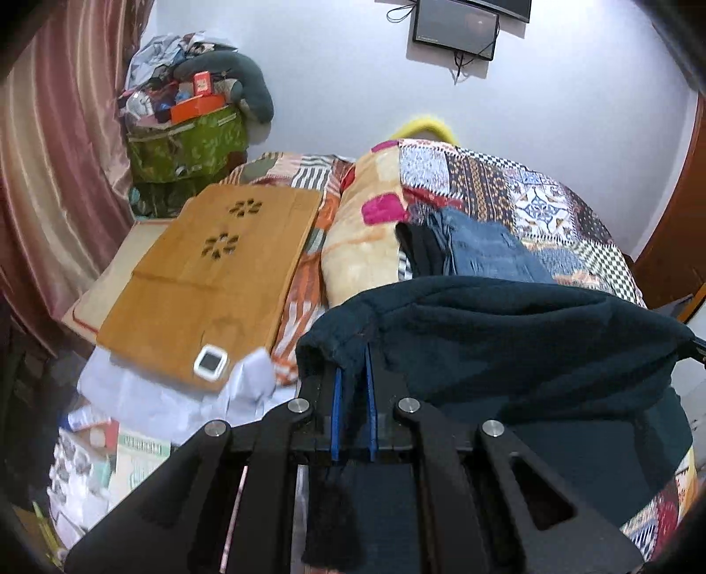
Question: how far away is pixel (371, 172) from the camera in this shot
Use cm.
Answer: 64.3 cm

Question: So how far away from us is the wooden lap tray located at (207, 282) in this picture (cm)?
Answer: 40.7 cm

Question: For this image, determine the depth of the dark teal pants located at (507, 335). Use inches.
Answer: 5.5 in

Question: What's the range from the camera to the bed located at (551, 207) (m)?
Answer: 0.577 m

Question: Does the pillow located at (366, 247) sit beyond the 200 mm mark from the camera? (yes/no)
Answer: yes

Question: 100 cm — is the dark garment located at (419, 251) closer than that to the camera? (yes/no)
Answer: yes

